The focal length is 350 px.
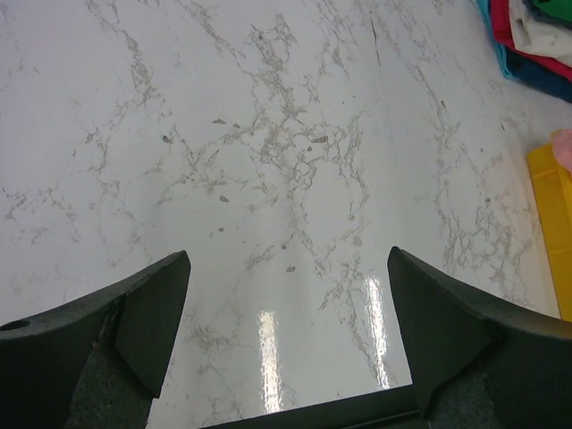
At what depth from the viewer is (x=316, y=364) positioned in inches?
14.43

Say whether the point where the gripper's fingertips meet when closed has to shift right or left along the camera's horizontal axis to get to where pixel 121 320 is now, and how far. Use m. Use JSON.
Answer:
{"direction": "left", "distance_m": 0.042}

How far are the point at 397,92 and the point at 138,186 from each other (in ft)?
1.251

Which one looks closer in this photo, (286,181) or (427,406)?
(427,406)

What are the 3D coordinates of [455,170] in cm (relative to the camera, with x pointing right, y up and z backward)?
(24.3, 6.7, -51.5)

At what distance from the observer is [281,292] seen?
1.221 feet

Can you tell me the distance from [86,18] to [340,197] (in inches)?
13.46

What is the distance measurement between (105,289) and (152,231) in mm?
254

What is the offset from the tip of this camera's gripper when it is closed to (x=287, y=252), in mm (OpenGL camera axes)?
(-2, -22, -237)

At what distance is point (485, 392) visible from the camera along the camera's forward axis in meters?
0.075

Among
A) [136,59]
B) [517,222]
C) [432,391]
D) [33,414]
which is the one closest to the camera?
[33,414]

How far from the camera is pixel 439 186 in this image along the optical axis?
19.50 inches

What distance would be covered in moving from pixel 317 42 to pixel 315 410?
45.6 cm

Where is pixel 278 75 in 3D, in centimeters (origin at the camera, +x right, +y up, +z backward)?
(-1.6, 17.8, -44.1)

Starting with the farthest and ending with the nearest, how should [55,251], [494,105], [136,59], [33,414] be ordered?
[494,105] > [136,59] > [55,251] > [33,414]

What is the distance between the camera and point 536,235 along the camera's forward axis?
1.792ft

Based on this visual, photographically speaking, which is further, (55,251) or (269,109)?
(269,109)

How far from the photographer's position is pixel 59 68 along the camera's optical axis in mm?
346

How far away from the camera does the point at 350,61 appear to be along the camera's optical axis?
49.4 cm

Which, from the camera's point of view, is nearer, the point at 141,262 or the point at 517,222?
the point at 141,262

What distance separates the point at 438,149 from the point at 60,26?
1.610ft

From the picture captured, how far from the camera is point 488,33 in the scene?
2.097 feet

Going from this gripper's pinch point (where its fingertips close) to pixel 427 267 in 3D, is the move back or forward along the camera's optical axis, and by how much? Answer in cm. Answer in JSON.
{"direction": "back", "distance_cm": 3.0}

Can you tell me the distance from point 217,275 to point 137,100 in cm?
20.3

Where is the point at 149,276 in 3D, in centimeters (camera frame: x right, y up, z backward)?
(-4.4, -1.9, -10.9)

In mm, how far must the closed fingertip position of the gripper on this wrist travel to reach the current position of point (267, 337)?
232

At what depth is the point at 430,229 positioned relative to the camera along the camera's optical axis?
18.46 inches
